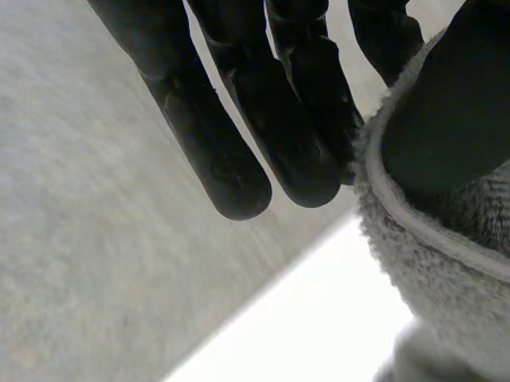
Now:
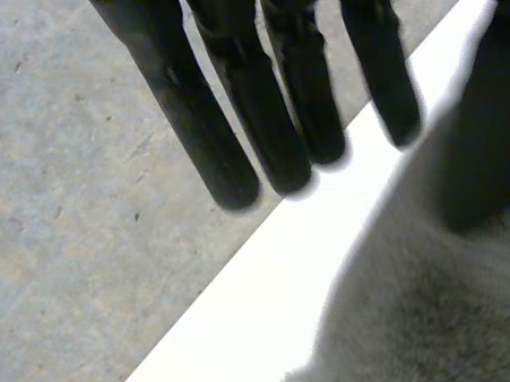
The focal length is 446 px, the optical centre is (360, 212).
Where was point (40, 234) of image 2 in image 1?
[55, 333]
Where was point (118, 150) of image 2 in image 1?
[122, 277]
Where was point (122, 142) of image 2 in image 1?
[126, 271]
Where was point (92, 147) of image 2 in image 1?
[104, 274]
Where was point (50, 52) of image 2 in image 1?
[88, 207]
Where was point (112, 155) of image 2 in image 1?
[117, 280]
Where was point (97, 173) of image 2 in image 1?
[104, 292]
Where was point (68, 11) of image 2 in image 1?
[107, 180]
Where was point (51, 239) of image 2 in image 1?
[62, 337]
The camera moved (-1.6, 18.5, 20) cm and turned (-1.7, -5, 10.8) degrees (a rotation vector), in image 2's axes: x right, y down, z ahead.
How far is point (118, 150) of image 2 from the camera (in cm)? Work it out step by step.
In image 1: (122, 277)
Lens distortion: small
With the camera's turn undone = (122, 277) rotated by (1.7, 5, -10.8) degrees = (185, 299)
Parallax in y = 299 - 150 = 149 px
Pixels from centre = 299 - 212 = 87 px
Depth = (focal length * move down - pixels from centre * move ahead) / parallax = (446 * 18.5 - 87 * 20) / 149 = (8251 - 1740) / 149 = 6511 / 149 = 43.7 cm
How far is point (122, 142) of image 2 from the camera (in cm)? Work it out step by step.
In image 1: (126, 271)
Lens distortion: small
With the camera's turn undone = (126, 271) rotated by (1.7, 5, -10.8) degrees = (187, 293)
Parallax in y = 293 - 142 = 151 px
Pixels from centre = 293 - 212 = 81 px
Depth = (focal length * move down - pixels from centre * move ahead) / parallax = (446 * 18.5 - 81 * 20) / 151 = (8251 - 1620) / 151 = 6631 / 151 = 43.9 cm
